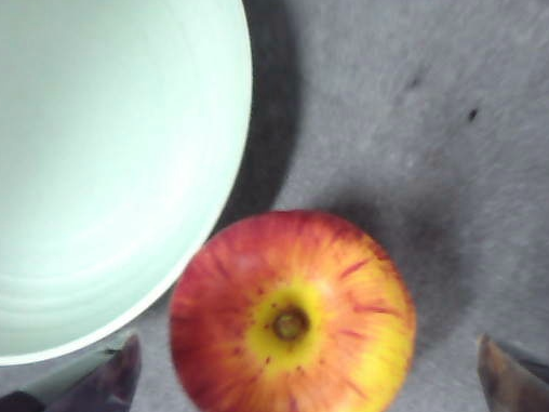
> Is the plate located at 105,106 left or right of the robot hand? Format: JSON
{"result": "left"}
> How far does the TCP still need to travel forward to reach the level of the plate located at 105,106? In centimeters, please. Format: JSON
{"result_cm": 10}
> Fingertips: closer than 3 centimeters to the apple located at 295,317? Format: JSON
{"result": true}
